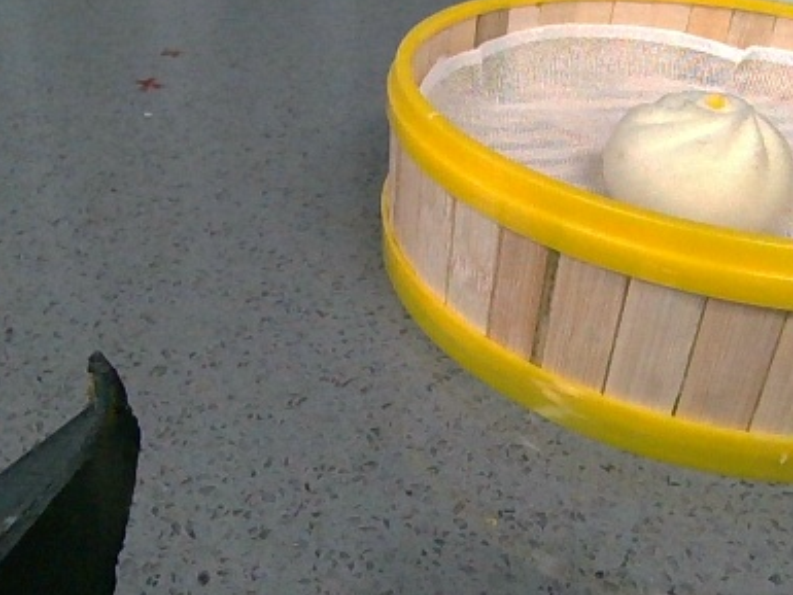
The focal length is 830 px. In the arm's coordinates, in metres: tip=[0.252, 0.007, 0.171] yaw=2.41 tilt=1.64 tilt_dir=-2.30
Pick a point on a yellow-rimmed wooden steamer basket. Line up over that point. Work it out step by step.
Yellow-rimmed wooden steamer basket: at (680, 340)
Going straight down, the gripper lands: below the image
Gap right in the image ≈ 0.058 m
Gap up in the image ≈ 0.082 m
Image right, in the arm's axes = (cos(yaw), sin(yaw)) = (cos(2.41), sin(2.41)) = (-0.744, 0.668)
Image up, in the arm's axes = (-sin(yaw), cos(yaw)) = (-0.668, -0.744)
Move = gap right × image right + gap up × image up = 0.058 × (-0.744, 0.668) + 0.082 × (-0.668, -0.744) = (-0.098, -0.022) m
Goal = tip + move = (0.252, 0.007) + (-0.098, -0.022) = (0.154, -0.015) m
Distance to move = √((-0.098)² + (-0.022)²) = 0.100 m
Lined up to begin with (within 0.02 m)? 0.100 ≥ 0.02, so no
